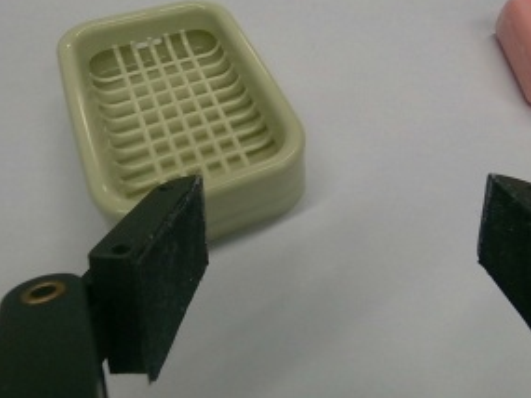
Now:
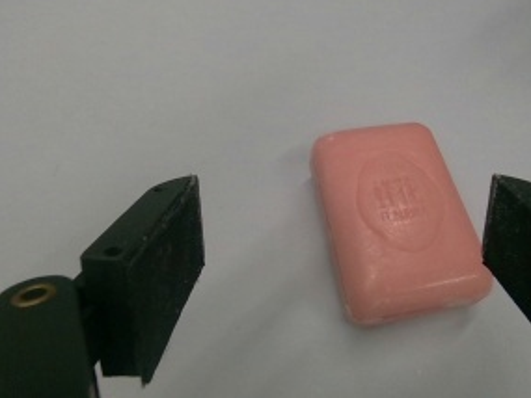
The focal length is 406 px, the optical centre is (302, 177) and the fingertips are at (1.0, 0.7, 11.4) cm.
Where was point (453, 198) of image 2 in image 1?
out of view
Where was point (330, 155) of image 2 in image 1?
[523, 5]
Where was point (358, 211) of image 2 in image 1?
out of view
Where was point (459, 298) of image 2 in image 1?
out of view
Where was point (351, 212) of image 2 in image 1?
out of view
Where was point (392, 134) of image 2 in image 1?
out of view
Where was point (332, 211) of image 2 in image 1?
[527, 34]
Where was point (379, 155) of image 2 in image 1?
out of view
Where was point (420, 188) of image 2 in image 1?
out of view
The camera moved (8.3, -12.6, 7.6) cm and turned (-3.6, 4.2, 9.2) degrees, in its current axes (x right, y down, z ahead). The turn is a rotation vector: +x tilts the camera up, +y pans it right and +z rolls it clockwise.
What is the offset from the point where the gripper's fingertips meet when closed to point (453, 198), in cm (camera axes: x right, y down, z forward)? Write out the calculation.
Match in image 1: out of view, so can't triangulate
Depth by eye ≈ 15.3 cm
Right of the camera = (x − centre x) × depth / focal length = (453 − 302) × 15.3 / 406 = 5.7 cm
Down from the camera = (y − centre y) × depth / focal length = (198 − 177) × 15.3 / 406 = 0.8 cm
From the fingertips = (right, down, depth) − fingertips = (5.7, 0.8, 15.3) − (1.0, 0.7, 11.4) = (4.7, 0.1, 3.9) cm
Would closing now pinch that exact spot? no
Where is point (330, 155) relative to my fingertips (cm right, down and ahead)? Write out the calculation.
Match in image 1: (523, 5)
Lens distortion: small
Corrected for the turn = (523, 5) rotated by (3.6, -4.2, -9.2) degrees = (460, -50)
Shift in y = -50 − 155 = -205 px
Pixels from centre = -50 − 177 = -227 px
Depth = (focal length × move down − pixels from centre × move ahead) / shift = (406 × (-12.6) − (-227) × 7.6) / (-205) = (-5115.6 − (-1725.2)) / (-205) = -3390.4 / (-205) = 16.5 cm
Right of the camera = (x − centre x) × depth / focal length = (330 − 302) × 16.5 / 406 = 1.1 cm
Down from the camera = (y − centre y) × depth / focal length = (155 − 177) × 16.5 / 406 = -0.9 cm
From the fingertips = (right, down, depth) − fingertips = (1.1, -0.9, 16.5) − (1.0, 0.7, 11.4) = (0.1, -1.6, 5.1) cm
Would closing now pinch that exact spot? no
